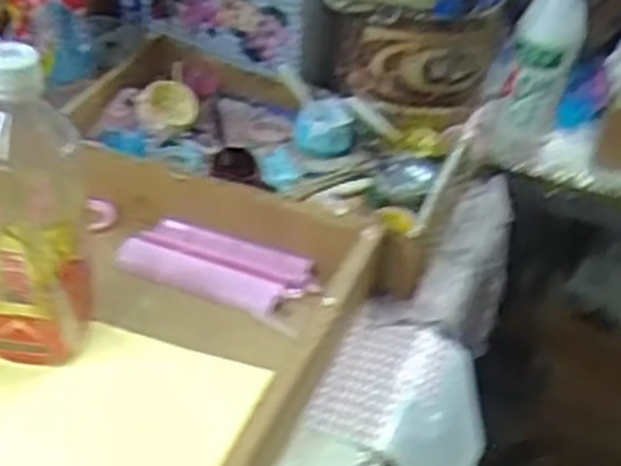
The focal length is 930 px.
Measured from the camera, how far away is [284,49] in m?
0.784

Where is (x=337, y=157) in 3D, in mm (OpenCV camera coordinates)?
(21, -61, 761)

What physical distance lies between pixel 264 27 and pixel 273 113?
0.076 meters

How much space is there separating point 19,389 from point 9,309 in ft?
0.167

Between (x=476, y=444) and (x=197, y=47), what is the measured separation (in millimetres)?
426

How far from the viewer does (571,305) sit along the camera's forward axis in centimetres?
105.2

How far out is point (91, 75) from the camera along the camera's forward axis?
0.749 meters

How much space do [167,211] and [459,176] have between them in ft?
0.694

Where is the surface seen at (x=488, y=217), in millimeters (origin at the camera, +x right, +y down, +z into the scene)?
(133, -11, 719)

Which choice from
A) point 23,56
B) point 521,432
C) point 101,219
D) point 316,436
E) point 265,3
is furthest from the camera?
point 521,432

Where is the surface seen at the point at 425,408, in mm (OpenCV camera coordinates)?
(68, 105, 563)

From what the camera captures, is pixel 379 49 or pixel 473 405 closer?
pixel 473 405

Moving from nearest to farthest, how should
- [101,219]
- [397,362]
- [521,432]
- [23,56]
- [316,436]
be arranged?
[23,56] < [316,436] < [397,362] < [101,219] < [521,432]

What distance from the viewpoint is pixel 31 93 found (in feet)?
1.516

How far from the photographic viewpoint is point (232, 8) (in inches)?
30.58

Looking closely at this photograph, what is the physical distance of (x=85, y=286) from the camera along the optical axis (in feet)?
1.731

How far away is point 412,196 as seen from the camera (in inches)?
27.56

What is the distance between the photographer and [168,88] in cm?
76.0

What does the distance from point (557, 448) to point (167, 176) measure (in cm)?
59.7

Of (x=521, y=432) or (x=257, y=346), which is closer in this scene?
(x=257, y=346)

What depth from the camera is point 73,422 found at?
0.529 m

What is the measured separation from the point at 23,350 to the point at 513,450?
0.688m

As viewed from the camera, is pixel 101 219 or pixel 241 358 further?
pixel 101 219
